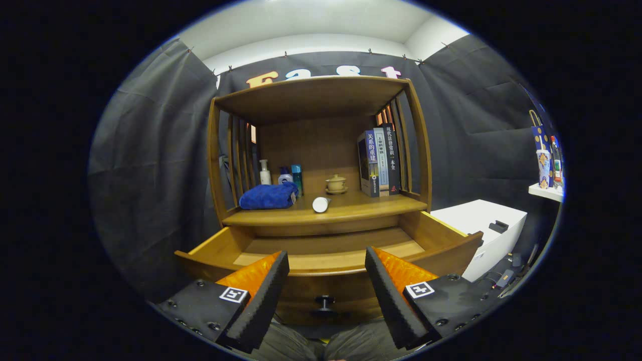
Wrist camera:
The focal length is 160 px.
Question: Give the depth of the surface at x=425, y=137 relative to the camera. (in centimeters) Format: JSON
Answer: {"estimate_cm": 35}

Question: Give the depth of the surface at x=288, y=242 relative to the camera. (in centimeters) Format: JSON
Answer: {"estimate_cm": 48}

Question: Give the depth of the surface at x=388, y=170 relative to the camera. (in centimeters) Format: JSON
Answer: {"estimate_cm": 51}

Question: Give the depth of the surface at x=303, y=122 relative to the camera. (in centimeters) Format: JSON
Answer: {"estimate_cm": 68}

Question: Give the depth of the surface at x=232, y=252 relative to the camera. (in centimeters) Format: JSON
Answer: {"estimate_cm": 37}

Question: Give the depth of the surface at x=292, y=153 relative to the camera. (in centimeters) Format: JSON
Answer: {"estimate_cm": 70}

